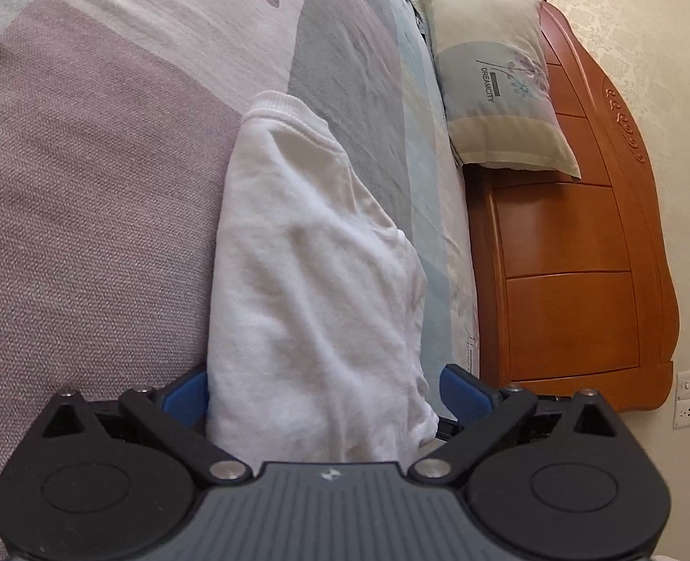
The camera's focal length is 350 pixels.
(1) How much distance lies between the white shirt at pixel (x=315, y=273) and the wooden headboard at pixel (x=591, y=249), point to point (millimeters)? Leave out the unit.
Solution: 889
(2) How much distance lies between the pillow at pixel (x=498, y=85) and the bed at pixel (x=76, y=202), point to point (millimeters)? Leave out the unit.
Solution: 898
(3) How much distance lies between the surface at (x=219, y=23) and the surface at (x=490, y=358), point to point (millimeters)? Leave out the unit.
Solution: 833
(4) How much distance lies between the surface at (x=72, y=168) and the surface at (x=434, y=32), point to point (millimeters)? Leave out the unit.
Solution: 1045
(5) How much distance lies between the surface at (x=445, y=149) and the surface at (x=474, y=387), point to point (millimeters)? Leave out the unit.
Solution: 677
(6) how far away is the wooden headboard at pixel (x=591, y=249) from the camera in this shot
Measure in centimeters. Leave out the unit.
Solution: 75.3
